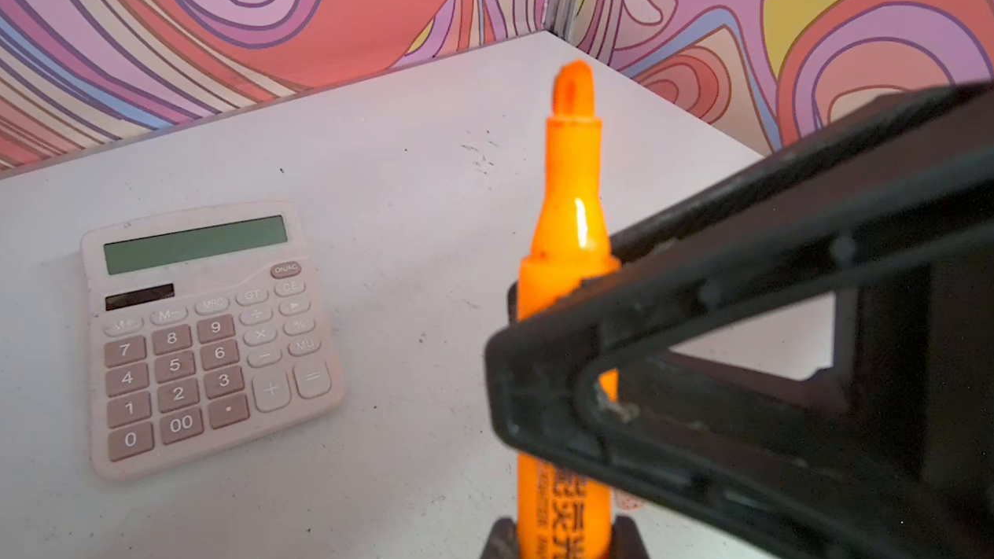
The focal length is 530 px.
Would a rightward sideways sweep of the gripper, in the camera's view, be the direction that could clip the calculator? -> no
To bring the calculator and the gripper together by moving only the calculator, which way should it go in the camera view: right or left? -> right
